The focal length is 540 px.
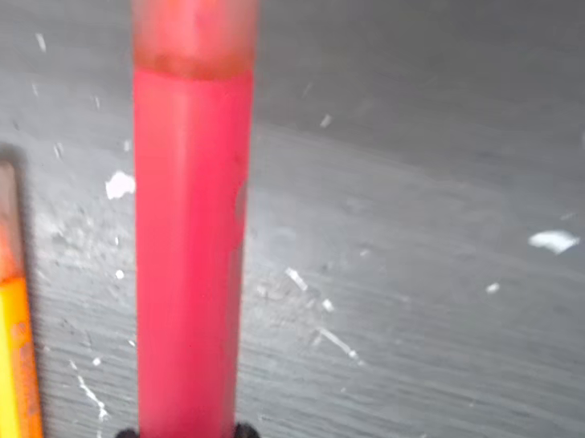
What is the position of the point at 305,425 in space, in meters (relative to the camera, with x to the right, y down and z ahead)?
(0.002, 0.067, 0.205)

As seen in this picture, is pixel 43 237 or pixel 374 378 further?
pixel 374 378

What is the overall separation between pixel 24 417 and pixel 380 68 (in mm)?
161

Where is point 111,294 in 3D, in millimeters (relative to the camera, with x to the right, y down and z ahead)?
(-64, 24, 183)

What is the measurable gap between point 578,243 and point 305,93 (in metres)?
0.094

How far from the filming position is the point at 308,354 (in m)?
0.196

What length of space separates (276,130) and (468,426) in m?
0.117

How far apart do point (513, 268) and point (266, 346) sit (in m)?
0.082

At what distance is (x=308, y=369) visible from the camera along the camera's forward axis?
19.8 centimetres

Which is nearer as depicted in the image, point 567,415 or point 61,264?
point 61,264

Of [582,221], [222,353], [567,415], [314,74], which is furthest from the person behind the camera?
[567,415]

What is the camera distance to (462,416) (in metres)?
0.206

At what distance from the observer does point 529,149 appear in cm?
17.5

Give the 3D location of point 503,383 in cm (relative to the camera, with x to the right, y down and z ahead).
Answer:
(6.7, 4.9, 20.2)

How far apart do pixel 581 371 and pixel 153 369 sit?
0.562ft

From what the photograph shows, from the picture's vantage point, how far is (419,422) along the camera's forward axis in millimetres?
206

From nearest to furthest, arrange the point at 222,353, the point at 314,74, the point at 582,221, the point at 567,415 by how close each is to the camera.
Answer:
the point at 222,353 < the point at 314,74 < the point at 582,221 < the point at 567,415

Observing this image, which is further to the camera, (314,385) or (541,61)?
(314,385)

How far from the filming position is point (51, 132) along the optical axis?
6.39 inches

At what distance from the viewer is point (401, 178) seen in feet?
0.578

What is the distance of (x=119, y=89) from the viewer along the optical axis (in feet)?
0.522

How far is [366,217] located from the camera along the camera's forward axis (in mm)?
180
